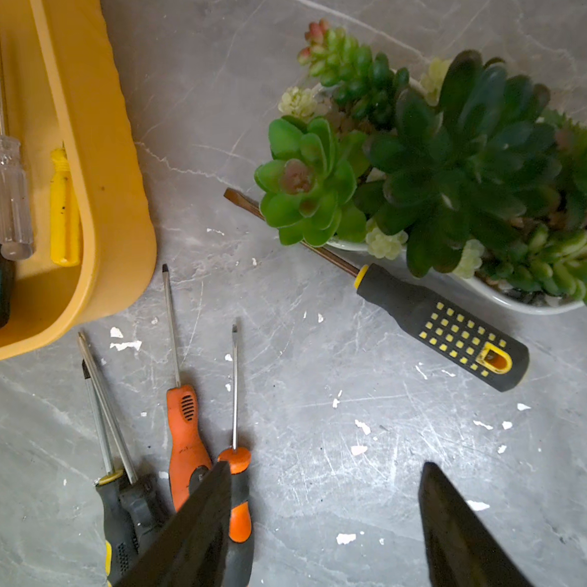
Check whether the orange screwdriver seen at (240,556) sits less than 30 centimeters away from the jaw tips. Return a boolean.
true
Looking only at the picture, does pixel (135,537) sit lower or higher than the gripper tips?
lower
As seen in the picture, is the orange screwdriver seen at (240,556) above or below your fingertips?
below
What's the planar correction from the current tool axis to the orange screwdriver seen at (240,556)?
left 4.4 centimeters; down 14.0 centimeters
